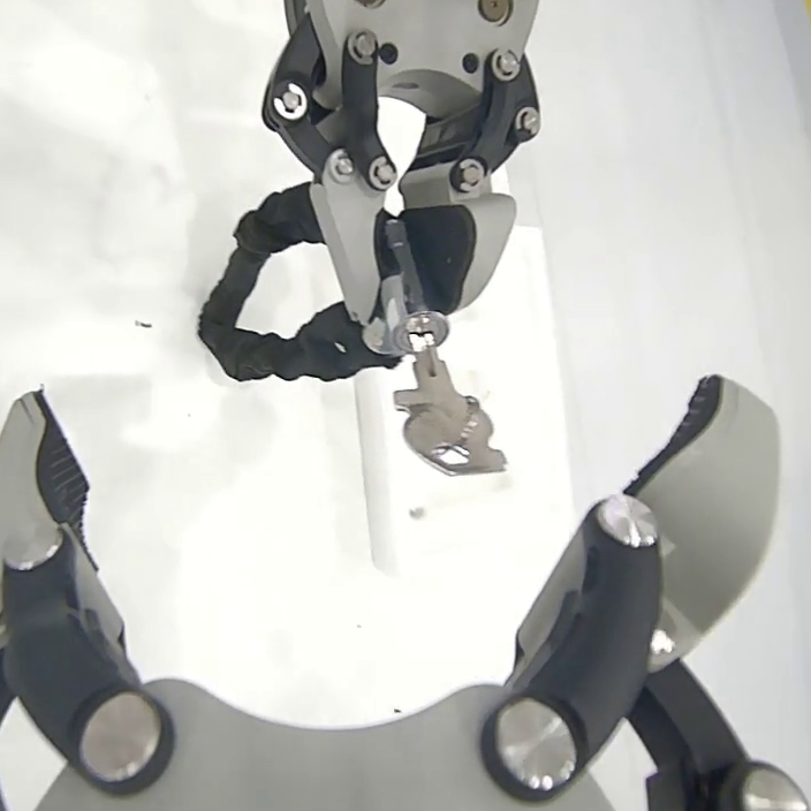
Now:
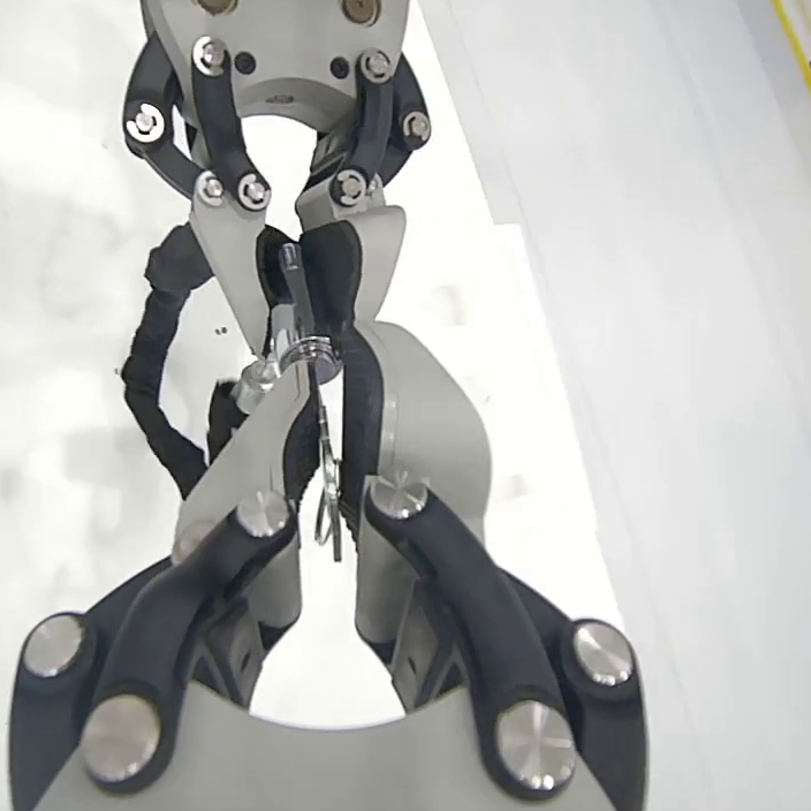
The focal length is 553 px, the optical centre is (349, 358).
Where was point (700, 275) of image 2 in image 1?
[703, 296]
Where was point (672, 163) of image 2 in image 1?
[692, 181]
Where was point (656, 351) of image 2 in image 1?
[649, 365]
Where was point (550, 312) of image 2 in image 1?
[552, 313]
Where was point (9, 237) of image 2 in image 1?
[50, 178]
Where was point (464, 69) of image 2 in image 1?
hidden
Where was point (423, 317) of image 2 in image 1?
hidden
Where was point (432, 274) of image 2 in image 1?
hidden
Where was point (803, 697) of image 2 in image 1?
[739, 713]
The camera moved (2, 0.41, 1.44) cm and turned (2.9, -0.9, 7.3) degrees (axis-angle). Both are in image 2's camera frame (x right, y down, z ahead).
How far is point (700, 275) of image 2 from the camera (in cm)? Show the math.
Match in image 1: (703, 296)
Lens distortion: too large to triangulate
Depth ≈ 168.4 cm
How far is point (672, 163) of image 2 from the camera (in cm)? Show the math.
Match in image 1: (692, 181)
Lens distortion: too large to triangulate
Depth ≈ 172.7 cm
